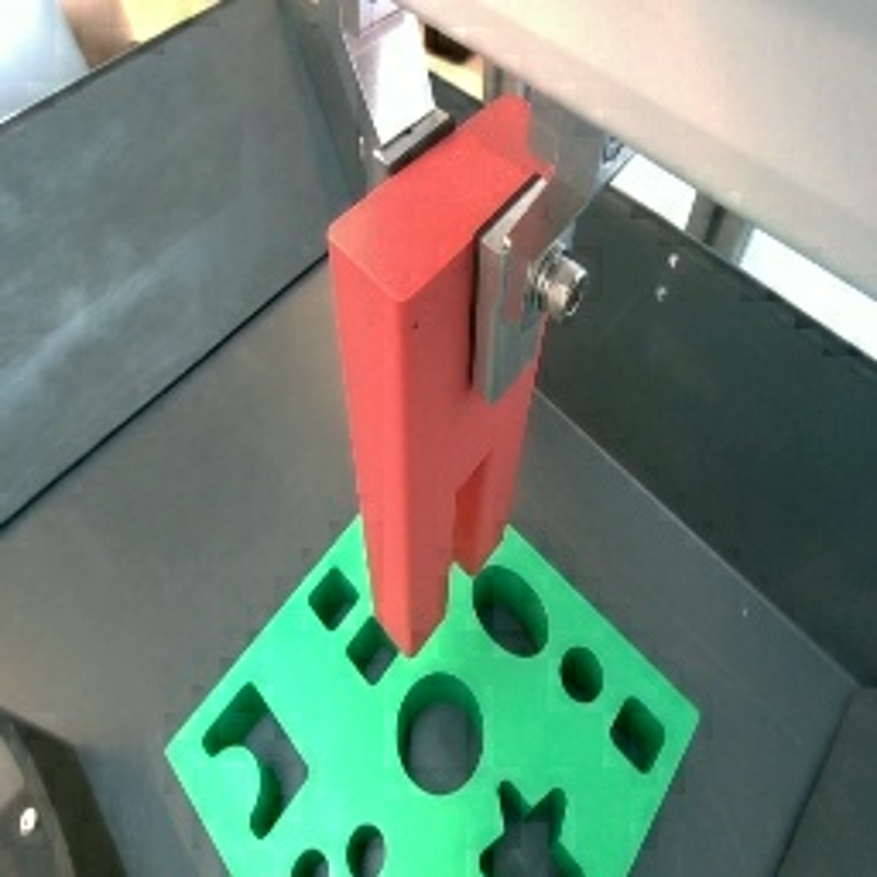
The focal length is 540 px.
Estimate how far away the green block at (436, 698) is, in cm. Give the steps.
Physical size ≈ 29.6 cm
Opposite edges: (207, 698), (686, 698)
Apparent size = 686 − 207 = 479 px
Distance from the camera = focal length × physical size / apparent size = 540 × 29.6 / 479 = 33.4 cm
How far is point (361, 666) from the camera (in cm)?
37.5
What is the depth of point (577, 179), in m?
0.102
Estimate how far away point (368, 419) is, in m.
0.135
